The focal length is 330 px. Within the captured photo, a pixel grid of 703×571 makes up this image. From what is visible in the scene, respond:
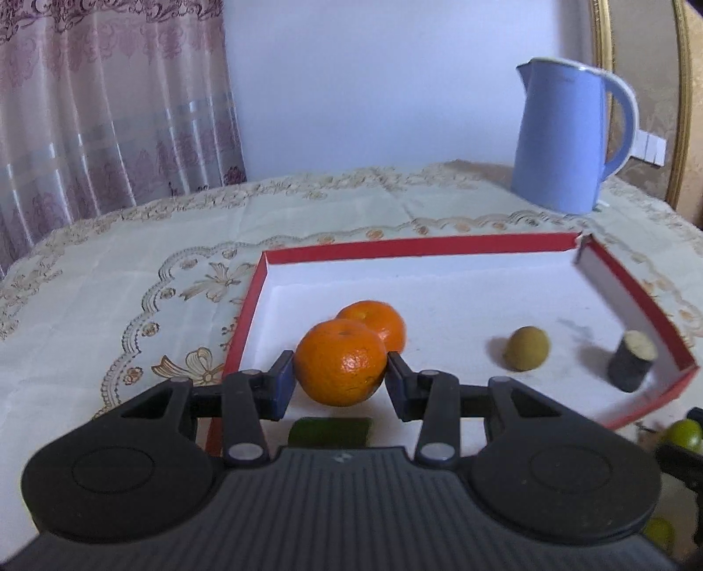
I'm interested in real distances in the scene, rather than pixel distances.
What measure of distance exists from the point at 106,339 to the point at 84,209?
699 millimetres

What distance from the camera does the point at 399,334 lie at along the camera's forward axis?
7.62 inches

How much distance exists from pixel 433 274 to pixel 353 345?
0.165 meters

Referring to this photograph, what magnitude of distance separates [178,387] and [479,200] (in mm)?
448

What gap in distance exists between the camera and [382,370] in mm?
136

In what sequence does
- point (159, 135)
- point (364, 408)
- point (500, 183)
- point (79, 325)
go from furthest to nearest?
point (159, 135), point (500, 183), point (79, 325), point (364, 408)

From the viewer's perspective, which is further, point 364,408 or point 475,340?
point 475,340

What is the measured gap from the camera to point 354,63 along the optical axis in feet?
2.971

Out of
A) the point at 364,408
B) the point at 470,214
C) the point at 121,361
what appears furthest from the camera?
the point at 470,214

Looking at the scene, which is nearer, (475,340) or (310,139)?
(475,340)

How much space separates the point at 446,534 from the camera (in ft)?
0.125

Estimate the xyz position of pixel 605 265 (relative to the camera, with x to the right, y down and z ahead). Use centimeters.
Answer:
(25.0, -1.3, 23.8)

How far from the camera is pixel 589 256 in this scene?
10.25 inches

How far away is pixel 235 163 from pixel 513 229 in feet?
3.745

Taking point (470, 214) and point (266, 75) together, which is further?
point (266, 75)

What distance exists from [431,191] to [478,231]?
137mm

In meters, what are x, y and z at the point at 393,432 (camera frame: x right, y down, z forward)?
(0.027, 0.084, 0.163)

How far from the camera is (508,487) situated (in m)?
0.045

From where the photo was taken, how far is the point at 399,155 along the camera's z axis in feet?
3.468

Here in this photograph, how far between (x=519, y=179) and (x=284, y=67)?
912mm

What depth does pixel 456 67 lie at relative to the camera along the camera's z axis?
82.8 centimetres

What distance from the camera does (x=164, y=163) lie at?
0.903 metres

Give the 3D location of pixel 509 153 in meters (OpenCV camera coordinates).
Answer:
(0.556, -0.417, 0.941)
